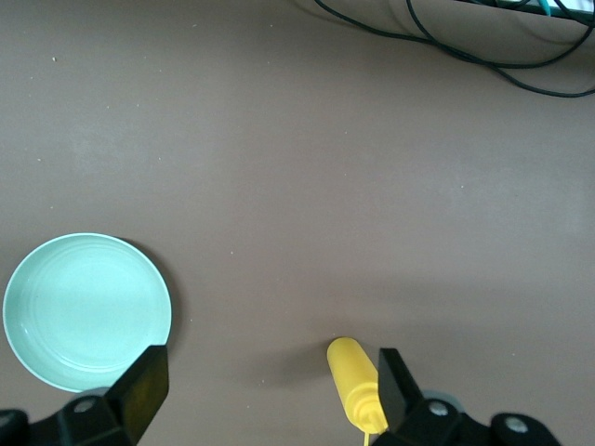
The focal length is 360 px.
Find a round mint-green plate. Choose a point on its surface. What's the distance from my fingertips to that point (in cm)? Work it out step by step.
Where the fingertips would meet: at (276, 355), depth ≈ 16.4 cm
Round mint-green plate: at (87, 304), depth ≈ 45.4 cm
Ahead = object depth - fingertip depth = 45.4 - 16.4 = 29.0 cm
Right of the fingertips ≈ -25.9 cm
Down from the fingertips ≈ 4.2 cm
Total distance = √(ahead² + right² + down²) = √(29.0² + (-25.9)² + 4.2²) = 39.1 cm
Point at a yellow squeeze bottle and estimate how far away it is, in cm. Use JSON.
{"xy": [354, 372], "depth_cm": 37.9}
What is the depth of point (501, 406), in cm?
50.0
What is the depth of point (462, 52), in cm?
46.7
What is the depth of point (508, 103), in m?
0.479
